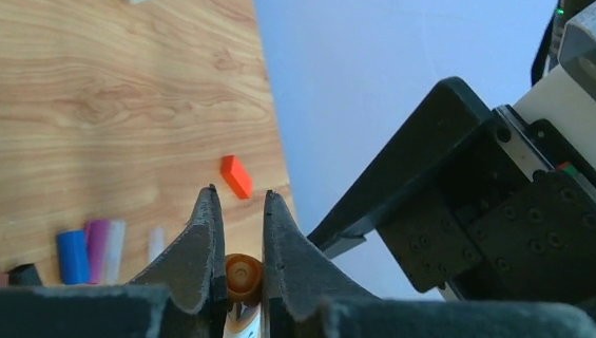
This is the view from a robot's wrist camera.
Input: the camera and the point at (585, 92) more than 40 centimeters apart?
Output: nope
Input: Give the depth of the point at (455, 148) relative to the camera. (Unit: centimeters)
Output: 17.3 centimeters
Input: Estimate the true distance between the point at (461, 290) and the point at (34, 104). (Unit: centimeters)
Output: 25.2 centimeters
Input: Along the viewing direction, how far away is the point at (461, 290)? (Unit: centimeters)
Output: 21.0 centimeters
